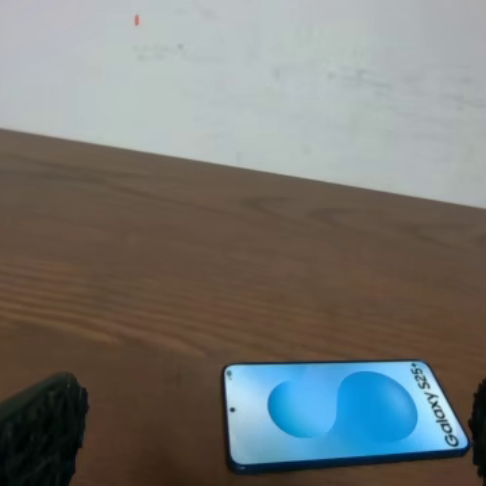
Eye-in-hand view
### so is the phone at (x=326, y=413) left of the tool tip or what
No.

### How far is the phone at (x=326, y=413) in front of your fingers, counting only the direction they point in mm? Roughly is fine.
136 mm.

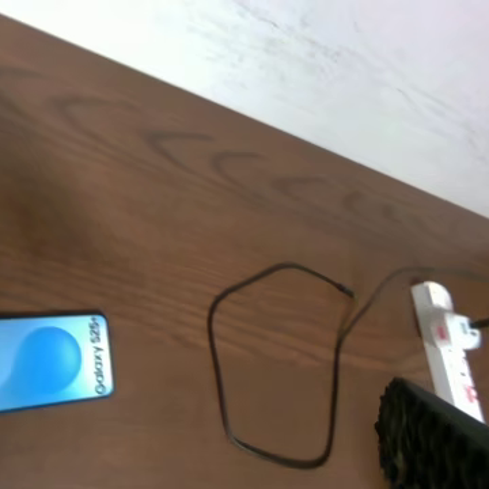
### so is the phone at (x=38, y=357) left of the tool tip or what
Yes.

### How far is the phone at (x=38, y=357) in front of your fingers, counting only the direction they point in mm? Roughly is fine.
220 mm.

